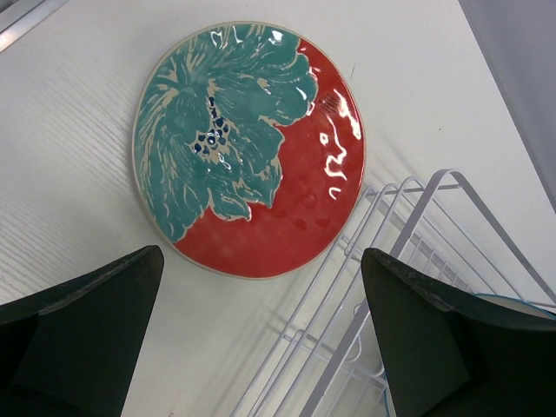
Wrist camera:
The rack near 328,373 right of jaws? Write 1 for yes and 0 for no. 1
If someone slid the rack near 328,373 over to the plate near 249,138, would it travel up or down in the frame? up
Holding the plate near 249,138 in place, would the gripper need a rightward shift to come in line with it? Write 1 for yes and 0 for no. 0
